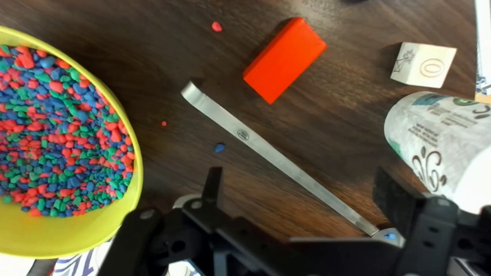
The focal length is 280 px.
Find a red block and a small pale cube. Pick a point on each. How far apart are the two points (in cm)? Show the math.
Red block: at (285, 61), depth ≈ 20.7 cm
Small pale cube: at (424, 65), depth ≈ 21.1 cm
Difference across the image ≈ 10.5 cm
Depth difference = 21.1 - 20.7 = 0.4 cm
Straight-line distance = √(difference across the image² + depth difference²) = √(10.5² + 0.4²) = 10.5 cm
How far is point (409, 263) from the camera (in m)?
0.07
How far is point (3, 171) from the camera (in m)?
0.24
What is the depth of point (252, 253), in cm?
8.2
